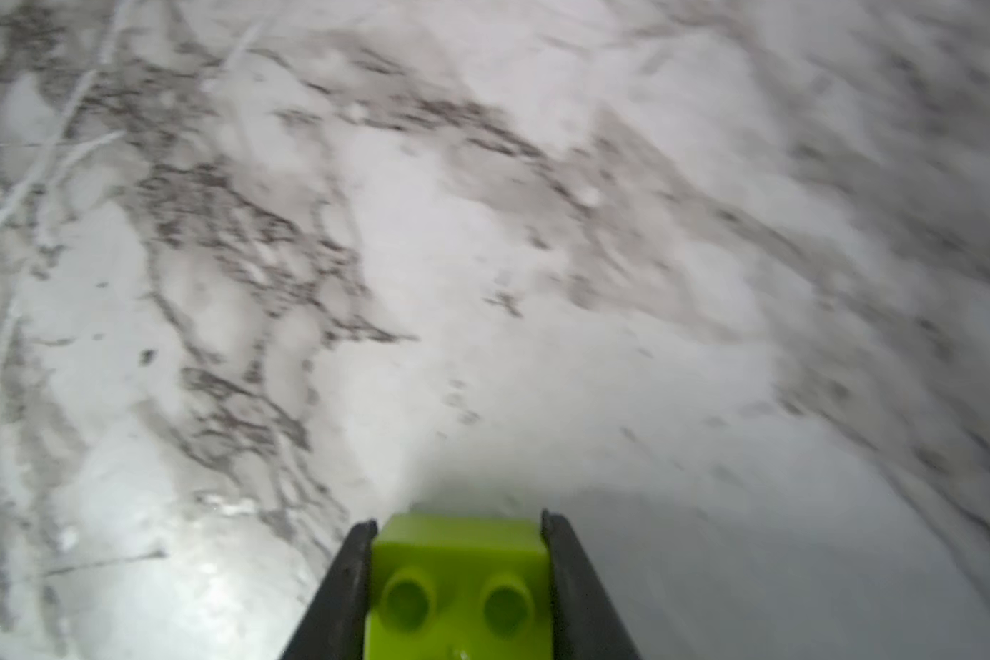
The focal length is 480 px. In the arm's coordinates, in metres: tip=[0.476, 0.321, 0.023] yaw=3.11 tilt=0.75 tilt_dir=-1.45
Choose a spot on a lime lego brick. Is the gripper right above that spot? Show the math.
Lime lego brick: at (458, 607)
Where the gripper would land: (454, 554)
Offset right in the picture ≈ 0.003 m
Offset up in the picture ≈ -0.003 m
Picture right, in the arm's axes = (cos(yaw), sin(yaw)) = (cos(3.11), sin(3.11)) = (-1.000, 0.032)
Picture up, in the arm's axes = (-sin(yaw), cos(yaw)) = (-0.032, -1.000)
Move = offset right × picture right + offset up × picture up = 0.003 × (-1.000, 0.032) + (-0.003) × (-0.032, -1.000) = (-0.003, 0.003) m
Goal = tip + move = (0.476, 0.321) + (-0.003, 0.003) = (0.473, 0.324) m
Length of the move = √((-0.003)² + 0.003²) = 0.004 m
Lined up (within 0.02 m)? 0.004 < 0.02, so yes
